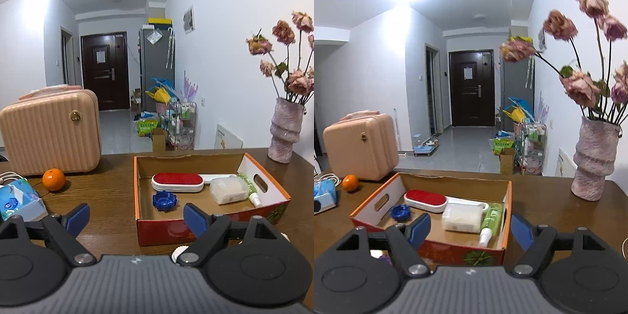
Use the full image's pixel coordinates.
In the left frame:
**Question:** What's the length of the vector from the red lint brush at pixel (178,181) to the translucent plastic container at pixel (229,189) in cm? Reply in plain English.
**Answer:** The vector from the red lint brush at pixel (178,181) to the translucent plastic container at pixel (229,189) has a length of 12.5 centimetres.

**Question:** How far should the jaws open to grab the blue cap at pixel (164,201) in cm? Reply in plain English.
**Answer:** A gripper closing on the blue cap at pixel (164,201) needs an opening of about 5.3 centimetres.

